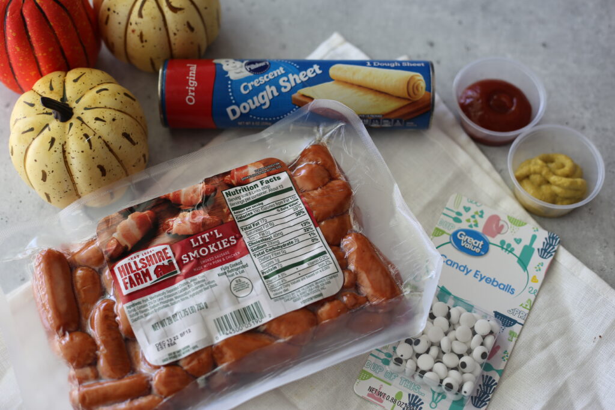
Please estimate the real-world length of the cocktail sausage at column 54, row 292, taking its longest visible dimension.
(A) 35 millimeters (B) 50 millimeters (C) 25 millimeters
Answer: (B) 50 millimeters
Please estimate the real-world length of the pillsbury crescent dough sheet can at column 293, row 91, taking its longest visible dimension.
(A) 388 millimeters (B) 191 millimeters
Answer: (B) 191 millimeters
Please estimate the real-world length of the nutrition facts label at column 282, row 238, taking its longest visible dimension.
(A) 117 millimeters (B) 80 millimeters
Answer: (B) 80 millimeters
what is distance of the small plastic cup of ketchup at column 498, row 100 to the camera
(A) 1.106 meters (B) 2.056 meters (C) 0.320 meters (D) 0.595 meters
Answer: (D) 0.595 meters
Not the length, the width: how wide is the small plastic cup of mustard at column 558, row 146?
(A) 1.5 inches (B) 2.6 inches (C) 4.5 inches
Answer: (B) 2.6 inches
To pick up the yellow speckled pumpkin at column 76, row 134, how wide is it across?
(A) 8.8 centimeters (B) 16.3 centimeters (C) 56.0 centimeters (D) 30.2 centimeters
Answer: (A) 8.8 centimeters
